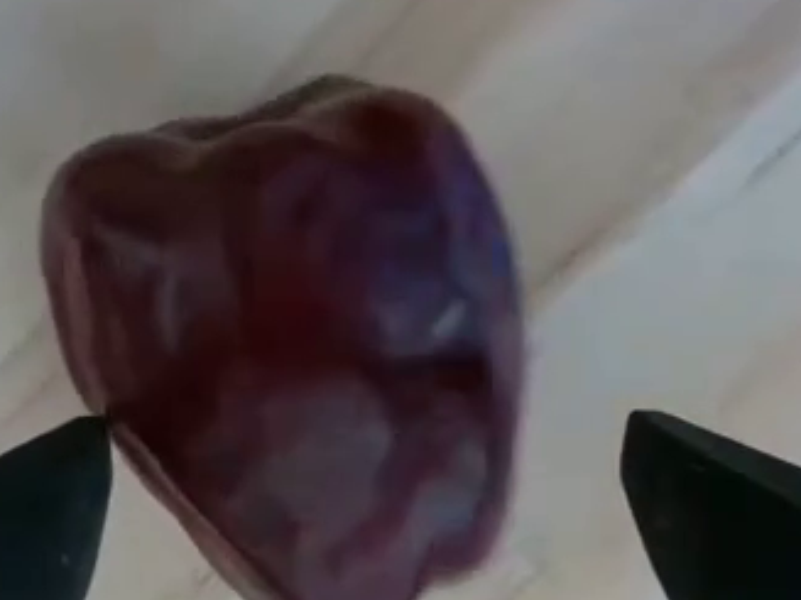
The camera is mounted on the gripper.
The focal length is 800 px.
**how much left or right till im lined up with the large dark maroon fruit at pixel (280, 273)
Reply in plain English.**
Taken left-right from the claw, the large dark maroon fruit at pixel (280, 273) is located 14 mm to the left.

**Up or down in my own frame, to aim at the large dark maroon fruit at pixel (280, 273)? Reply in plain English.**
In the wrist camera image, pointing straight at the large dark maroon fruit at pixel (280, 273) requires the gripper to move up.

